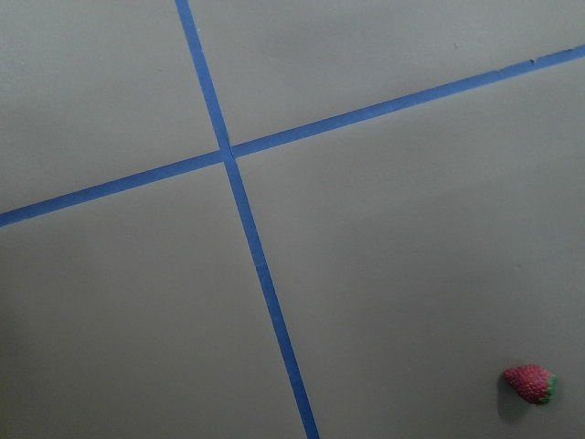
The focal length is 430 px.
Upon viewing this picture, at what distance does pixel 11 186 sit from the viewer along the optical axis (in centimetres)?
33.7

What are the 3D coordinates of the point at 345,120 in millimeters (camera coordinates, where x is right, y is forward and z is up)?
(43, 348, 83)

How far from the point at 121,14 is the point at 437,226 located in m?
0.308

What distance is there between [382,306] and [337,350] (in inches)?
2.04

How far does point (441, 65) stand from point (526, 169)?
0.112 meters

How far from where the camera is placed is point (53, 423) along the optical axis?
0.341 metres

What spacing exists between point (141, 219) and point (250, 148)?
105mm

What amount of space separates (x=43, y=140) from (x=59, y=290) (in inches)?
4.74

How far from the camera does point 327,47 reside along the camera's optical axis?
34.7 centimetres

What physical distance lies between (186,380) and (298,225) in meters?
0.155

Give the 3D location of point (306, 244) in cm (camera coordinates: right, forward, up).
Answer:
(1.1, 34.8, -1.9)

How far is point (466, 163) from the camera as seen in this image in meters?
0.353

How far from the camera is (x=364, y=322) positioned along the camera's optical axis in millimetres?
351

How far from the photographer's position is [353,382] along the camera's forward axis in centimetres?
35.2

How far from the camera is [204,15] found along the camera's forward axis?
1.121 feet

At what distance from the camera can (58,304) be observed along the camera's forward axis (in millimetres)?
340

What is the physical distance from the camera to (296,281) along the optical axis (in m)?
0.348

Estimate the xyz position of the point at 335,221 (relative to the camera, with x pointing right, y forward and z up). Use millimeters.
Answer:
(34, 349, 0)
